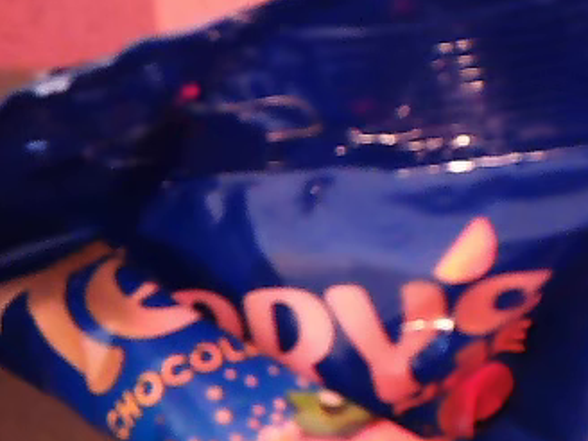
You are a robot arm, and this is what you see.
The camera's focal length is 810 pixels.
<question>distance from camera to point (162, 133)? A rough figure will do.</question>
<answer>9 centimeters.</answer>
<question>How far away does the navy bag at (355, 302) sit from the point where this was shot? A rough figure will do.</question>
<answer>9 centimeters.</answer>
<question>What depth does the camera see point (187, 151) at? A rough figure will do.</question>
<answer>9 centimeters.</answer>
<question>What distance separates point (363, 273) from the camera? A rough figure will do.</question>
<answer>9 centimeters.</answer>
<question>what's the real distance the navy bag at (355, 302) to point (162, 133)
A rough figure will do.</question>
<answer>3 centimeters.</answer>
